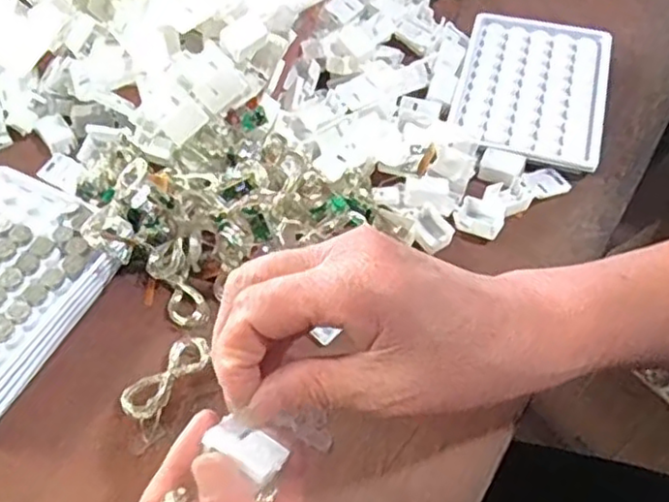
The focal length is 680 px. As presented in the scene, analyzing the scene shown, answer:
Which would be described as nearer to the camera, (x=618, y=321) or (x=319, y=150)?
(x=618, y=321)

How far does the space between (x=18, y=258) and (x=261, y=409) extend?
18.8 cm

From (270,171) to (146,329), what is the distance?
4.30 inches

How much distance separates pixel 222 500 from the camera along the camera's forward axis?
0.23m

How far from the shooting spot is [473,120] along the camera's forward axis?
446 mm

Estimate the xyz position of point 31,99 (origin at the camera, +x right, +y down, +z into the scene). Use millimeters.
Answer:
(-197, -99, 444)

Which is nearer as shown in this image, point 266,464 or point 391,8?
point 266,464

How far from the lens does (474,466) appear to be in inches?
12.37

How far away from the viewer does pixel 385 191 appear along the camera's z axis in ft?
1.33

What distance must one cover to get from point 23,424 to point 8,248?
9.2cm

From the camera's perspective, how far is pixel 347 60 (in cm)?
45.2

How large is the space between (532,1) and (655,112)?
142 millimetres

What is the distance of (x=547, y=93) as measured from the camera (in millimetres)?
459

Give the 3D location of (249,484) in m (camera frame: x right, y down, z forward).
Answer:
(-0.029, 0.080, 0.235)

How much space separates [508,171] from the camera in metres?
0.41

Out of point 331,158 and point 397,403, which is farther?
point 331,158

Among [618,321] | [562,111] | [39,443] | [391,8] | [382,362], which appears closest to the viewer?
[382,362]

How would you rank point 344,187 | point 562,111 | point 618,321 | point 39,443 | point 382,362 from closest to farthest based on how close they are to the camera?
point 382,362
point 618,321
point 39,443
point 344,187
point 562,111

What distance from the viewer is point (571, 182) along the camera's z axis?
0.42 meters

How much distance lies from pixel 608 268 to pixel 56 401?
0.871 ft

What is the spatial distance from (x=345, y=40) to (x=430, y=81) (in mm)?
65

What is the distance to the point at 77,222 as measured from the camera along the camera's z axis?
0.37 m

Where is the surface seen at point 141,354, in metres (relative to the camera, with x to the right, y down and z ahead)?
(-0.099, 0.053, 0.352)
